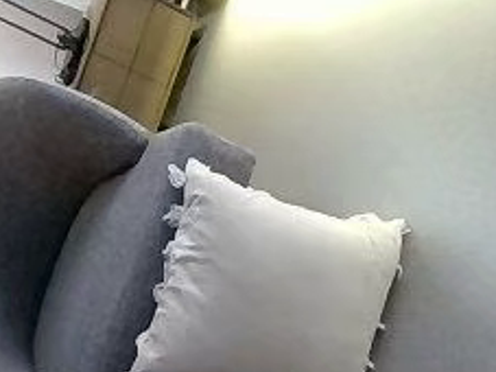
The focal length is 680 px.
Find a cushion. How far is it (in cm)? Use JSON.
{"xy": [272, 294], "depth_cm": 110.0}
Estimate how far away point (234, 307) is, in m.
1.09
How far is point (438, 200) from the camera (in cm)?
118.2
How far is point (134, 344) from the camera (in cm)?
120.1
